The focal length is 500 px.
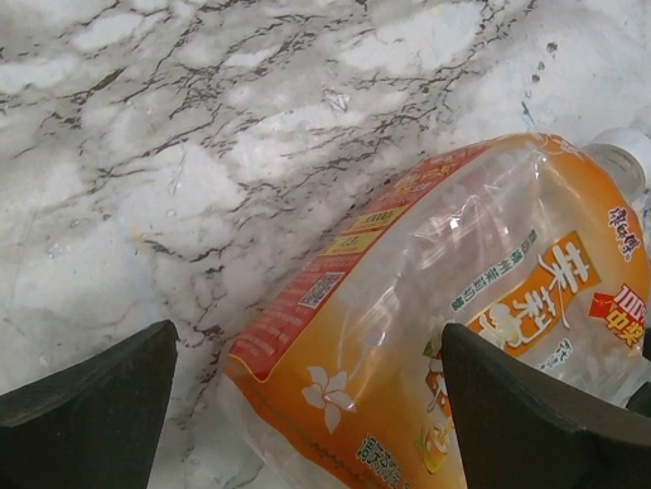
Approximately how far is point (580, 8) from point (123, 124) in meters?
0.229

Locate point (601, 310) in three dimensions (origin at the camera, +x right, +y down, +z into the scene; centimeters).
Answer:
(9.4, 2.2, 16.5)

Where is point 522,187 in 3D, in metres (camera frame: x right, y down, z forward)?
(0.062, -0.018, 0.155)

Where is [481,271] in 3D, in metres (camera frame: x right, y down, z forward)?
(0.047, 0.008, 0.149)

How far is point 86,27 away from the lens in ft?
0.553

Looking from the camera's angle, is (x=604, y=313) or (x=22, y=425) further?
(x=604, y=313)

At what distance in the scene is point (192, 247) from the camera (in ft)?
0.592

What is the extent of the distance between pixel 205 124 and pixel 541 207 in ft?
0.394

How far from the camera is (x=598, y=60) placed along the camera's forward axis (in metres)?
0.258

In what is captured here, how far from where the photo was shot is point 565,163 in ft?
0.523

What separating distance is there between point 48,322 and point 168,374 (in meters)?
0.052

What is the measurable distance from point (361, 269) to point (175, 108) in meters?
0.093

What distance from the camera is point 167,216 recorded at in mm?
177

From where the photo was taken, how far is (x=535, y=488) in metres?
0.080

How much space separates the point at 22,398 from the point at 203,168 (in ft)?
0.361

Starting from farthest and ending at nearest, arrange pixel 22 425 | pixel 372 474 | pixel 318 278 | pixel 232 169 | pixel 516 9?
pixel 516 9 > pixel 232 169 > pixel 318 278 > pixel 372 474 > pixel 22 425

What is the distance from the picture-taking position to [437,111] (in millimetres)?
221

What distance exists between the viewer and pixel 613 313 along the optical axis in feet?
0.545

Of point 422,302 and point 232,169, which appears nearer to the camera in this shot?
point 422,302

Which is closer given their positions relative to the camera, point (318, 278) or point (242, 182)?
point (318, 278)

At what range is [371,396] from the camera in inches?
5.18

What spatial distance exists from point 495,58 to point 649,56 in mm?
108

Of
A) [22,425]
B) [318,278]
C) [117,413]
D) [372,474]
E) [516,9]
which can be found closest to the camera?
[22,425]
